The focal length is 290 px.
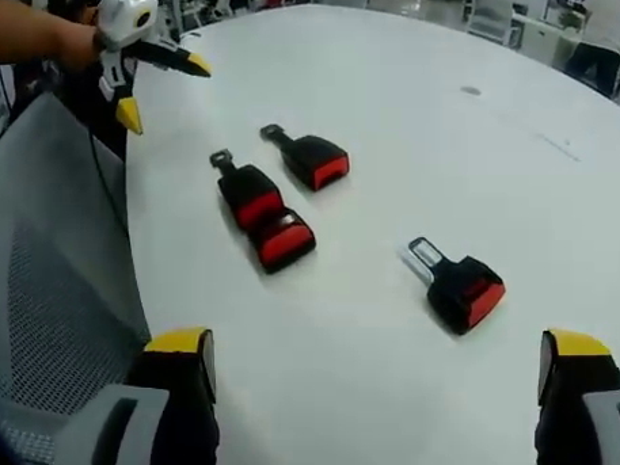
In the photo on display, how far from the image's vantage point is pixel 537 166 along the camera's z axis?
33.2 cm

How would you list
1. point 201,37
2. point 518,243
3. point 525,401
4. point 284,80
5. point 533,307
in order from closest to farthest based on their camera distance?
point 525,401 < point 533,307 < point 518,243 < point 284,80 < point 201,37

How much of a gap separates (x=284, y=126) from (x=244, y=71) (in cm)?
31.0

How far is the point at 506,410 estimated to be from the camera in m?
0.151

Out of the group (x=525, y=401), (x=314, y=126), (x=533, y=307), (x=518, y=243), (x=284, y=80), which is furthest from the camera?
(x=284, y=80)

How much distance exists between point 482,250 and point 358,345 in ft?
0.510

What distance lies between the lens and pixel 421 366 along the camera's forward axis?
0.621ft

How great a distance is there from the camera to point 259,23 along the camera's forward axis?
3.381ft

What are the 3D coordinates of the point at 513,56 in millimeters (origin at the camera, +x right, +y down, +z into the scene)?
(658, -601, 652)

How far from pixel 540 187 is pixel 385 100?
0.983 ft

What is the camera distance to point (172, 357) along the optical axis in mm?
89

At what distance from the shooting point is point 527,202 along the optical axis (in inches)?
11.17

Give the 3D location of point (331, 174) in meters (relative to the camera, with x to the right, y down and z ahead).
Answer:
(0.023, -0.065, 0.314)

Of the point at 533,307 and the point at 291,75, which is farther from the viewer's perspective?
the point at 291,75

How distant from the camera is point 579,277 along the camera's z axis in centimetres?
20.7

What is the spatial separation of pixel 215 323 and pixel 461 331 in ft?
0.665

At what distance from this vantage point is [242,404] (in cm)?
18.4

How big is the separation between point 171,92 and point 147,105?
0.223ft

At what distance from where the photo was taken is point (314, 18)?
99.8cm

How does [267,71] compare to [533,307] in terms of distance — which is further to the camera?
[267,71]

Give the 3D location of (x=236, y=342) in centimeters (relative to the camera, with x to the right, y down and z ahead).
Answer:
(-6.2, 8.8, 21.7)

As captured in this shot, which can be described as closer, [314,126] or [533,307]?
[533,307]

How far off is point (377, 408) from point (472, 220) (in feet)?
0.708
